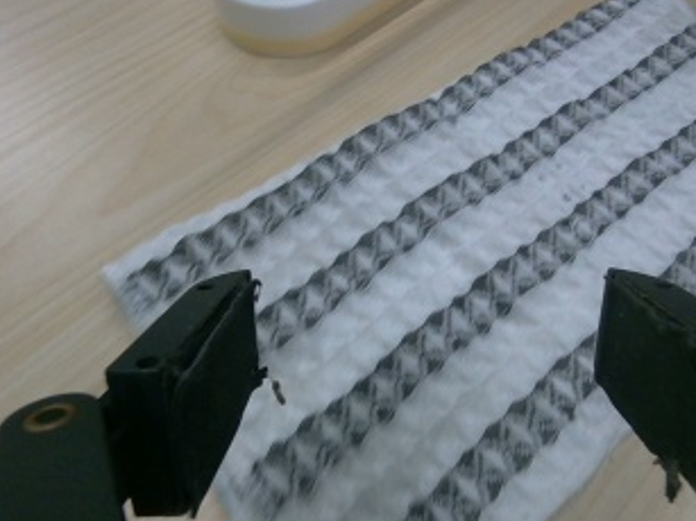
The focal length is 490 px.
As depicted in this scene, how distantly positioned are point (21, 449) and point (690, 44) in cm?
28.0

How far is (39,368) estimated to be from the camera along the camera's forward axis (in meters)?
0.156

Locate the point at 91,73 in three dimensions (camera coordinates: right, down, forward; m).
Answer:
(-0.109, -0.080, 0.220)

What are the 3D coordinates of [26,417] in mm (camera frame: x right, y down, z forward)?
(-42, 20, 67)

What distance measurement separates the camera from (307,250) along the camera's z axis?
172 mm

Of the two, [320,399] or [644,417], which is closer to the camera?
[644,417]

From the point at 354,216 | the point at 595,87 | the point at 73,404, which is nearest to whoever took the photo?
the point at 73,404

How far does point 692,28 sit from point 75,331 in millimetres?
290

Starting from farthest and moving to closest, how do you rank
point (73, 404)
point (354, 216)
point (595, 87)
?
1. point (595, 87)
2. point (354, 216)
3. point (73, 404)

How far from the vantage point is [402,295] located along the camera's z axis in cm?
16.1

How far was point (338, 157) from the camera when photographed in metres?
0.191

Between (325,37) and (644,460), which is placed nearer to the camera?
(644,460)

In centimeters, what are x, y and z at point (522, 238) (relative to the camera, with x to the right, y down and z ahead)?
(6.2, -0.8, 16.9)

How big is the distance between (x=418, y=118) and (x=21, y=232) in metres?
0.151

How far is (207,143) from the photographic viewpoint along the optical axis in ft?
0.649

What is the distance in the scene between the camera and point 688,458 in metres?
0.067

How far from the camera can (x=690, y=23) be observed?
0.732 feet

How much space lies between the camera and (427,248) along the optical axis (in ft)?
0.556

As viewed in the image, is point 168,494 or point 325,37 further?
point 325,37

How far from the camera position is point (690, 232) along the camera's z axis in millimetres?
167

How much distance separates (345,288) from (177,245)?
0.199ft

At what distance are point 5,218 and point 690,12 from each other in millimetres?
311

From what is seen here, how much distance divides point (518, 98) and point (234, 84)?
12.0cm
